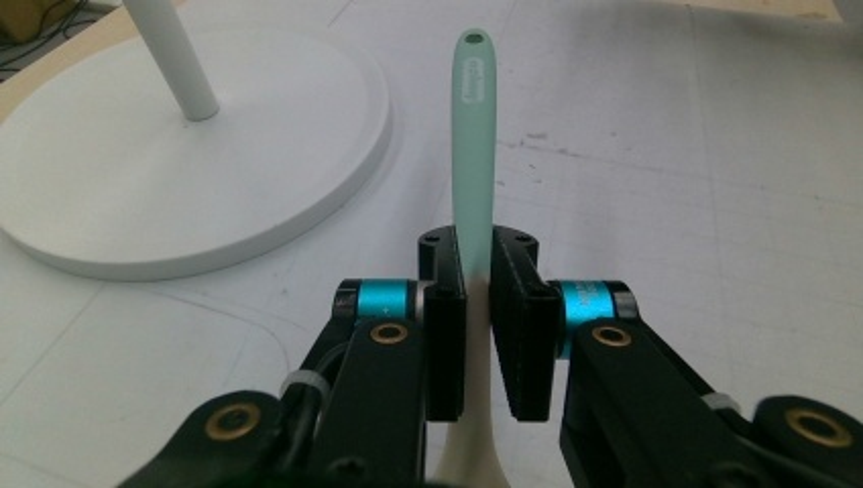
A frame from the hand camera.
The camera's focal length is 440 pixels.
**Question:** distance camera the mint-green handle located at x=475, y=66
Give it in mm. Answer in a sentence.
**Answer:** The depth of the mint-green handle located at x=475, y=66 is 129 millimeters.

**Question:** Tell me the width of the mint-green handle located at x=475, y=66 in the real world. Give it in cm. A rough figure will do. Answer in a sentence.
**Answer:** The physical width of the mint-green handle located at x=475, y=66 comes out to 1 centimeter.

